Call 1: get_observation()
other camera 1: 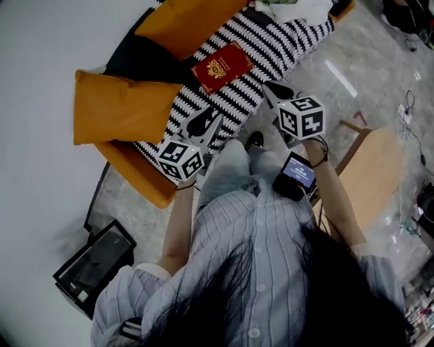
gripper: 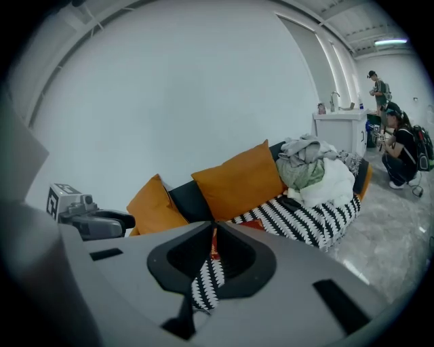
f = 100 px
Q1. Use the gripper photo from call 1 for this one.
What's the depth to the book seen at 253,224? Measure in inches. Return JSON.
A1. {"estimate_in": 19.3}

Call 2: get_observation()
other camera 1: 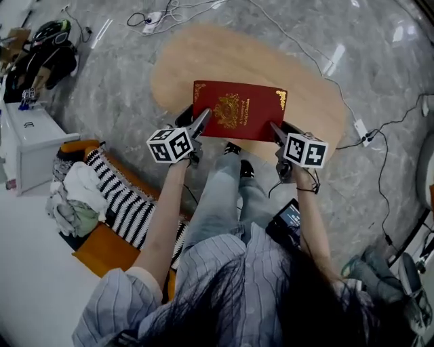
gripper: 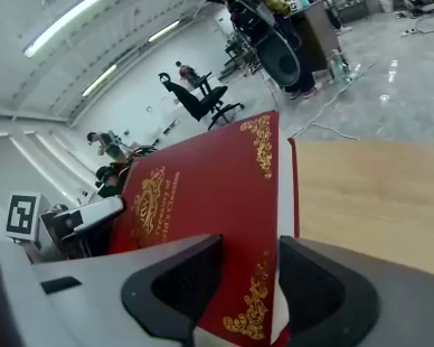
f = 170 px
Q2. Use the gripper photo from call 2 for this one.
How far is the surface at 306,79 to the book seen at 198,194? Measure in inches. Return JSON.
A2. {"estimate_in": 63.9}

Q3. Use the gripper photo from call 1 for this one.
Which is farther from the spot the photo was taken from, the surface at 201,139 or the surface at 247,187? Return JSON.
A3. {"estimate": "surface at 201,139"}

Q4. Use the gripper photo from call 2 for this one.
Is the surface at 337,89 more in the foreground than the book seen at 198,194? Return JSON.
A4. {"estimate": false}

